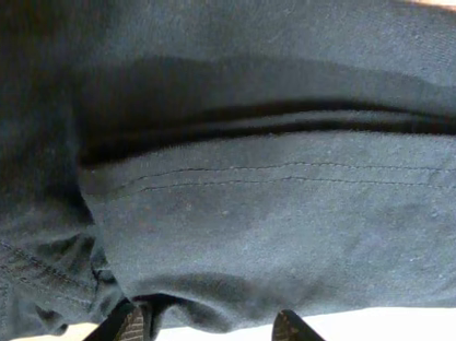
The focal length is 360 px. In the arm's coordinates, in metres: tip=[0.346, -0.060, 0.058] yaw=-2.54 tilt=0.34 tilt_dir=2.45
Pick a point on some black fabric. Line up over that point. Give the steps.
Black fabric: at (226, 162)
Going straight down, the gripper lands at: (196, 214)
Error right in the picture ≈ 0.010 m
Error up in the picture ≈ 0.018 m
Picture right, in the arm's axes = (cos(yaw), sin(yaw)) = (cos(-2.54), sin(-2.54)) = (-0.824, -0.566)
Picture up, in the arm's axes = (-sin(yaw), cos(yaw)) = (0.566, -0.824)
Move = error right × picture right + error up × picture up = 0.010 × (-0.824, -0.566) + 0.018 × (0.566, -0.824) = (0.002, -0.020) m
New position = tip + move = (0.346, -0.060) + (0.002, -0.020) = (0.348, -0.080) m
Distance to move = √(0.002² + (-0.020)²) = 0.02010 m
Lined up before moving (within 0.02 m)? 0.02010 ≥ 0.02, so no
